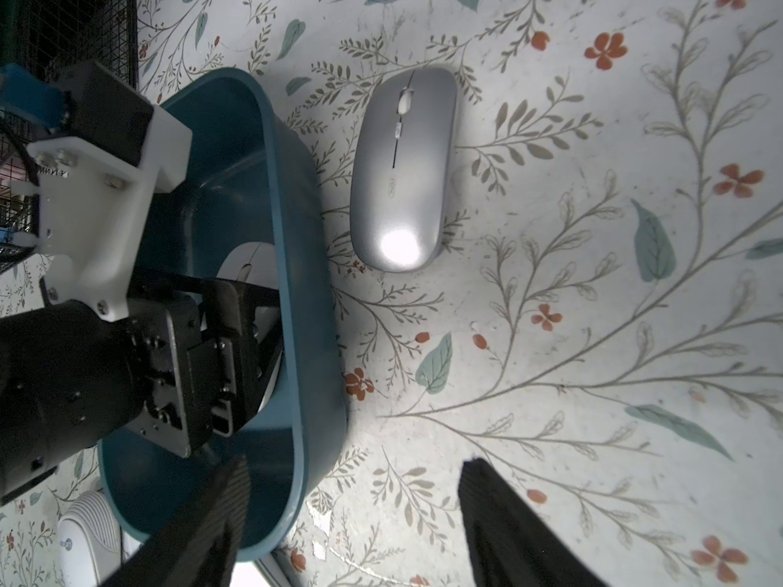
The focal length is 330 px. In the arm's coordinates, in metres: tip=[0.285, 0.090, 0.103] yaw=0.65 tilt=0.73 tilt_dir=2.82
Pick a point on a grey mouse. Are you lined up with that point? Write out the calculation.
Grey mouse: pixel (407, 127)
Where the gripper would land if lowered straight down: (437, 405)
Error right in the image ≈ -0.009 m
Error up in the image ≈ 0.144 m
Image right, in the arm's axes = (cos(yaw), sin(yaw)) = (cos(0.65), sin(0.65)) = (0.796, 0.605)
Image up, in the arm's axes = (-sin(yaw), cos(yaw)) = (-0.605, 0.796)
Move = error right · image right + error up · image up = -0.009 · (0.796, 0.605) + 0.144 · (-0.605, 0.796) = (-0.094, 0.109) m
Goal = tip + move = (0.285, 0.090) + (-0.094, 0.109) = (0.191, 0.199) m
Length of the move = √((-0.094)² + 0.109²) = 0.144 m
Lined up (within 0.02 m)? 0.144 ≥ 0.02, so no
